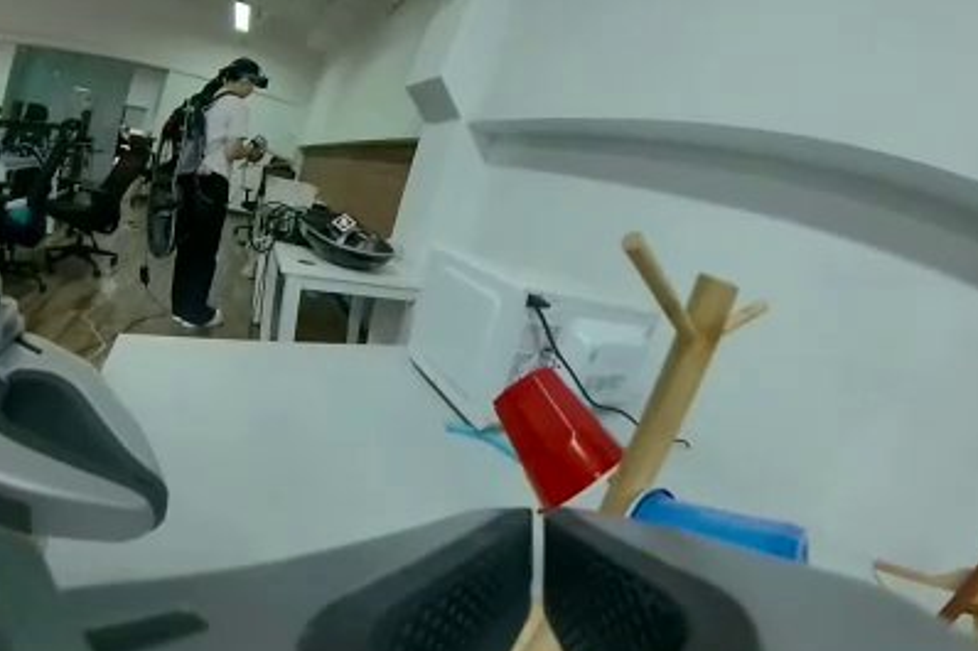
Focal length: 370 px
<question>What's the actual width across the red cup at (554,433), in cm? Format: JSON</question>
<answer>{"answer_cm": 5.2}</answer>
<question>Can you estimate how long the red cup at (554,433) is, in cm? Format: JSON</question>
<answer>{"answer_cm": 7.3}</answer>
